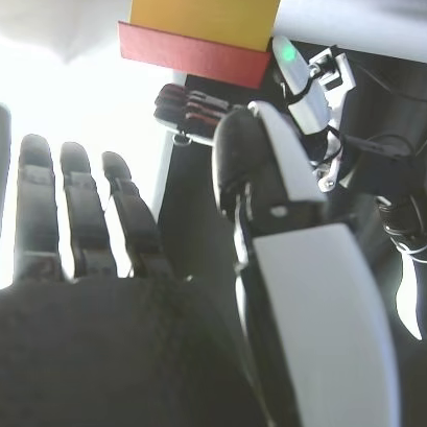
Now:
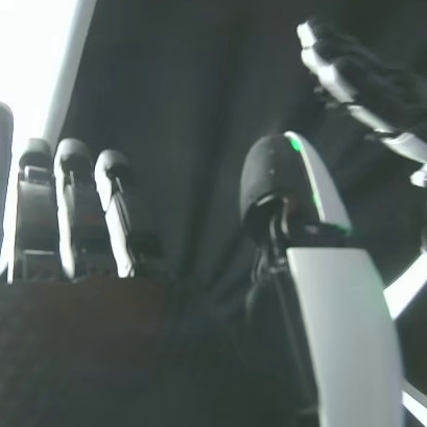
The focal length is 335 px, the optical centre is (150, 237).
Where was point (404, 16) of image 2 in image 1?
[406, 82]
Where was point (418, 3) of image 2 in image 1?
[414, 71]
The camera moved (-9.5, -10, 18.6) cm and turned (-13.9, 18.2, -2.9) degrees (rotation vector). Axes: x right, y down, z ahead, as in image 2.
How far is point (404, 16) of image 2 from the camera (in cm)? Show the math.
In image 1: (406, 82)
Lens distortion: too large to triangulate
Depth ≈ 54.3 cm
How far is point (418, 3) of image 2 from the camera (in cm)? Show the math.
In image 1: (414, 71)
Lens distortion: too large to triangulate
Depth ≈ 52.5 cm
